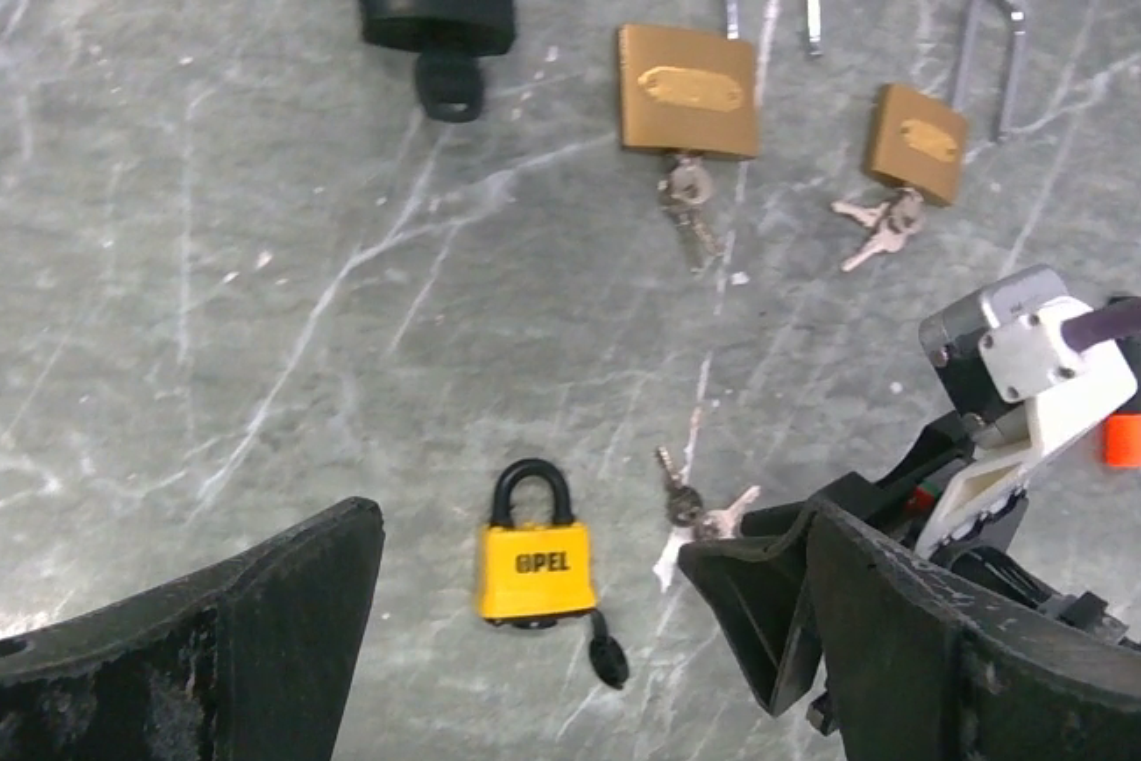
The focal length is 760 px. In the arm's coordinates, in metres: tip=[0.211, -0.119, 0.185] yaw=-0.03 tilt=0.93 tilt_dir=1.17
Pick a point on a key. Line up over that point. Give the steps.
Key: at (684, 500)
Going straight down, the gripper lands at: (421, 449)
Error right in the picture: about 0.121 m
Error up in the picture: about -0.025 m
Picture right, in the arm's axes = (cos(yaw), sin(yaw)) = (cos(-0.03), sin(-0.03)) = (1.000, -0.030)
Picture up, in the arm's axes = (-sin(yaw), cos(yaw)) = (0.030, 1.000)
Move = error right * picture right + error up * picture up = 0.121 * (1.000, -0.030) + (-0.025) * (0.030, 1.000) = (0.120, -0.029) m
New position = tip + move = (0.211, -0.119) + (0.120, -0.029) = (0.331, -0.148) m
Distance to move = sqrt(0.120^2 + (-0.029)^2) = 0.123 m
Already lined up (within 0.02 m)? 0.123 >= 0.02, so no
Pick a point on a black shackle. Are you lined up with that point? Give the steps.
Black shackle: at (530, 469)
Going straight down, the gripper lands at: (421, 449)
Error right in the picture: about 0.041 m
Error up in the picture: about -0.008 m
Picture right, in the arm's axes = (cos(yaw), sin(yaw)) = (cos(-0.03), sin(-0.03)) = (1.000, -0.030)
Picture up, in the arm's axes = (-sin(yaw), cos(yaw)) = (0.030, 1.000)
Move = error right * picture right + error up * picture up = 0.041 * (1.000, -0.030) + (-0.008) * (0.030, 1.000) = (0.041, -0.009) m
New position = tip + move = (0.211, -0.119) + (0.041, -0.009) = (0.252, -0.128) m
Distance to move = sqrt(0.041^2 + (-0.009)^2) = 0.042 m
Lined up (within 0.02 m)? 0.042 >= 0.02, so no
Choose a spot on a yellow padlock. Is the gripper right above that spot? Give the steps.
Yellow padlock: at (535, 588)
Going straight down, the gripper lands at: (421, 449)
Error right in the picture: about 0.039 m
Error up in the picture: about -0.054 m
Picture right, in the arm's axes = (cos(yaw), sin(yaw)) = (cos(-0.03), sin(-0.03)) = (1.000, -0.030)
Picture up, in the arm's axes = (-sin(yaw), cos(yaw)) = (0.030, 1.000)
Move = error right * picture right + error up * picture up = 0.039 * (1.000, -0.030) + (-0.054) * (0.030, 1.000) = (0.037, -0.055) m
New position = tip + move = (0.211, -0.119) + (0.037, -0.055) = (0.248, -0.174) m
Distance to move = sqrt(0.037^2 + (-0.055)^2) = 0.066 m
Lined up (within 0.02 m)? 0.066 >= 0.02, so no
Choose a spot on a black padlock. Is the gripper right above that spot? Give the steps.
Black padlock: at (447, 92)
Going straight down, the gripper lands at: (421, 449)
Error right in the picture: about 0.004 m
Error up in the picture: about 0.136 m
Picture right, in the arm's axes = (cos(yaw), sin(yaw)) = (cos(-0.03), sin(-0.03)) = (1.000, -0.030)
Picture up, in the arm's axes = (-sin(yaw), cos(yaw)) = (0.030, 1.000)
Move = error right * picture right + error up * picture up = 0.004 * (1.000, -0.030) + 0.136 * (0.030, 1.000) = (0.008, 0.136) m
New position = tip + move = (0.211, -0.119) + (0.008, 0.136) = (0.219, 0.017) m
Distance to move = sqrt(0.008^2 + 0.136^2) = 0.136 m
Lined up (within 0.02 m)? 0.136 >= 0.02, so no
